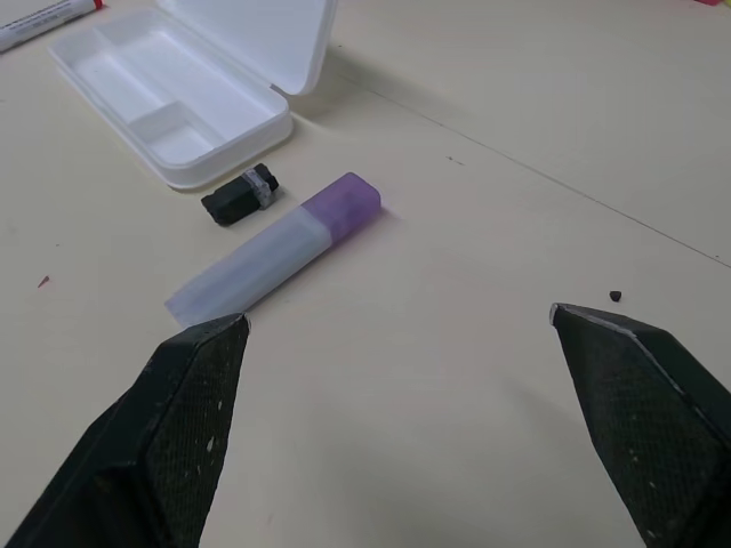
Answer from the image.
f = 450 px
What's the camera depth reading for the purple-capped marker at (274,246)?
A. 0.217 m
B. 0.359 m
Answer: A
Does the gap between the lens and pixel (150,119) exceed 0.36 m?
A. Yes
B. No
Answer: B
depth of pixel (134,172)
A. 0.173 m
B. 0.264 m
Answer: B
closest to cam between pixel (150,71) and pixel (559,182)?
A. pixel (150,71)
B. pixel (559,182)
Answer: B
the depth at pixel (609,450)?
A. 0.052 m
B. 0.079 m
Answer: B
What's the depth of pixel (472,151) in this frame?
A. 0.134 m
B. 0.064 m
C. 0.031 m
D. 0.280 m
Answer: D
